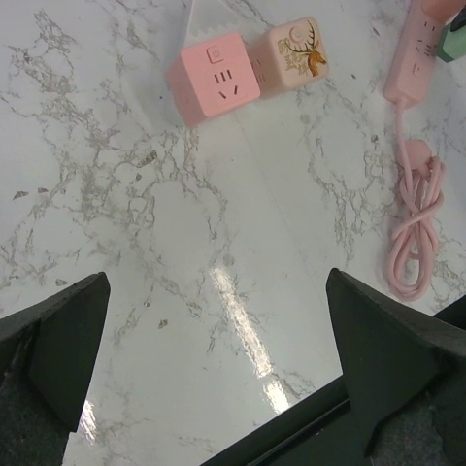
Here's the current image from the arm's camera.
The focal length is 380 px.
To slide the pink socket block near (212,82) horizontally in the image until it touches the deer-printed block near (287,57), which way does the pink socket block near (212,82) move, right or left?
right
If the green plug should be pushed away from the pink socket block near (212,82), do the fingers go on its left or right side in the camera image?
left
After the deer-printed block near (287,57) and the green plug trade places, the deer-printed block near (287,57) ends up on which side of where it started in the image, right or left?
right
